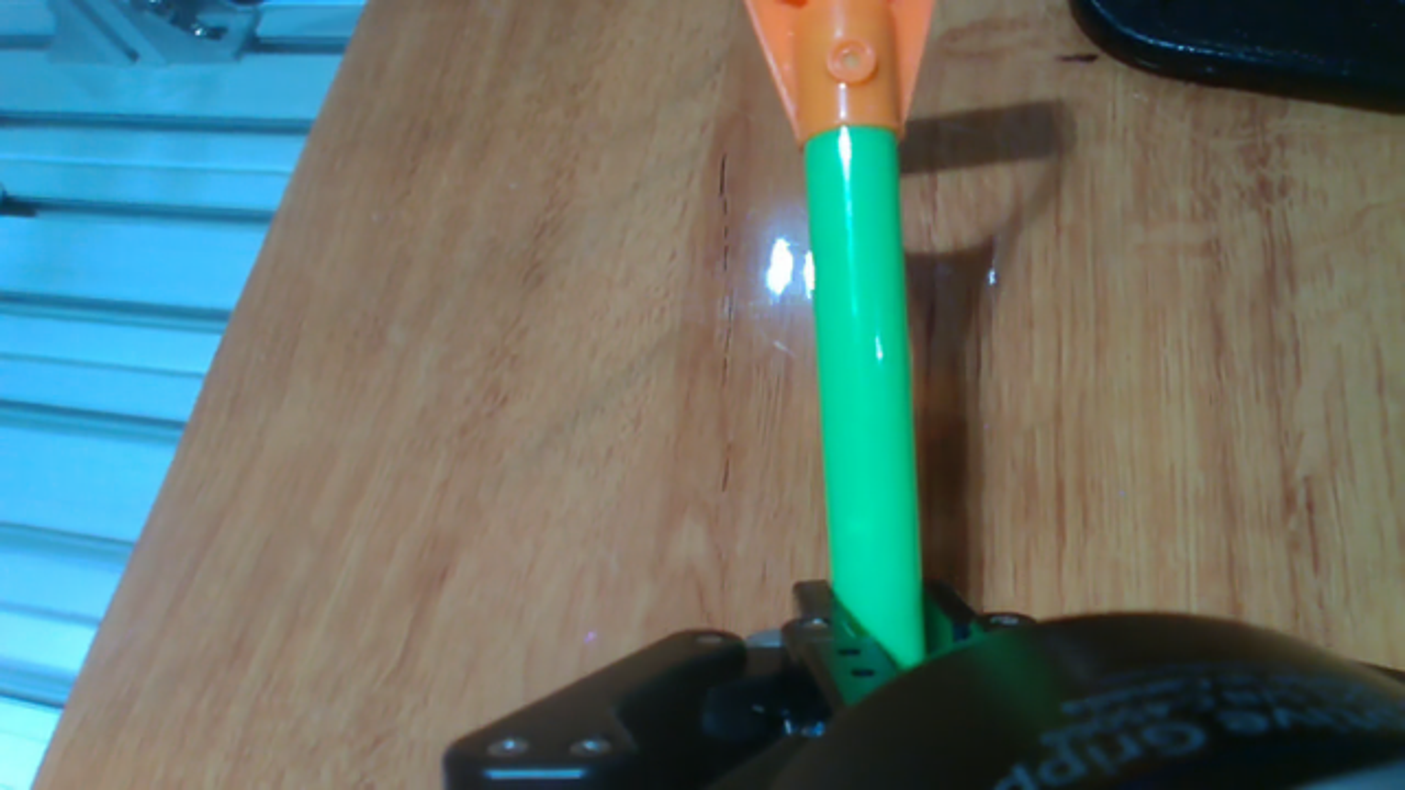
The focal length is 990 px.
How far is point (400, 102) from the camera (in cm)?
40.5
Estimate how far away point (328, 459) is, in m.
0.34
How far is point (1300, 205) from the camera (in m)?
0.31
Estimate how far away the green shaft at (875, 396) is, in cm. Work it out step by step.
True span ≈ 1.5 cm
Edges: (822, 400), (909, 395)
Span in pixels = √((909 − 822)² + (400 − 395)²) = 87 px
Depth = focal length × true span / span in pixels = 990 × 1.5 / 87 = 17.1 cm
